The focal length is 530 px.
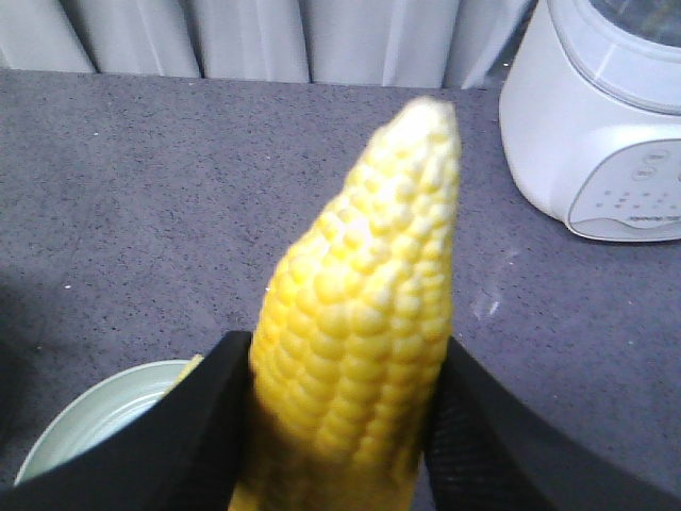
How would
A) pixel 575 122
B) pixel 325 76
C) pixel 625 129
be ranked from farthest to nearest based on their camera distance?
pixel 325 76 → pixel 575 122 → pixel 625 129

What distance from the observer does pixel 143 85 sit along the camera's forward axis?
613 mm

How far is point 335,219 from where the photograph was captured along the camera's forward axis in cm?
9.7

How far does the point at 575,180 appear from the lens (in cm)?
44.1

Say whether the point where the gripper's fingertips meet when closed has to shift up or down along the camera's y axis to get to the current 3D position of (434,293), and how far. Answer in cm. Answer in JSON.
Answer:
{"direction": "up", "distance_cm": 2.0}

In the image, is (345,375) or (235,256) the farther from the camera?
(235,256)

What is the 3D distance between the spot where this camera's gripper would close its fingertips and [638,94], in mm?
350

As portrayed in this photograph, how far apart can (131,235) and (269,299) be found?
433mm

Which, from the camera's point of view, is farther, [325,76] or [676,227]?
[325,76]

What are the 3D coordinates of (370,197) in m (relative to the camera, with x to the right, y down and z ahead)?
(0.005, -0.008, 0.094)

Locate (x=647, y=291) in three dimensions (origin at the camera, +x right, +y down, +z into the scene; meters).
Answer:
(0.281, 0.047, 0.486)

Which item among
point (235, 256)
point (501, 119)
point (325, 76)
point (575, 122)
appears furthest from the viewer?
point (325, 76)

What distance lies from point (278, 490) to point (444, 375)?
0.039m

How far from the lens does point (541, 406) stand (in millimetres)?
421

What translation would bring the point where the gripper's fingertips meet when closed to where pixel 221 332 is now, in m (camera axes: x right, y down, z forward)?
(-0.100, 0.049, 0.326)

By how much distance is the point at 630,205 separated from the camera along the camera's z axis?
0.449 meters

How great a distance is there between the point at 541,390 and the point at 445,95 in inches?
14.53

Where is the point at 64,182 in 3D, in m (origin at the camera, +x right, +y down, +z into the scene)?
(-0.276, -0.057, 0.529)

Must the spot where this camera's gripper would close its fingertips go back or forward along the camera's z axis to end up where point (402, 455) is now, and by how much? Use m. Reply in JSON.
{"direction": "back", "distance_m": 0.018}

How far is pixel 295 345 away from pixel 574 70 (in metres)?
0.388

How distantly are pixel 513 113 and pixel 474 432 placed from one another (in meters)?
0.518

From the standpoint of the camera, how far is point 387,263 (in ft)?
0.302

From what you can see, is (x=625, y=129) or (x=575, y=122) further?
(x=575, y=122)

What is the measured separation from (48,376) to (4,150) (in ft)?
0.881

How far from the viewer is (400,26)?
0.576 metres

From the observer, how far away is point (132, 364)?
1.408ft

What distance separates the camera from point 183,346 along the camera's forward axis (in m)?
0.440
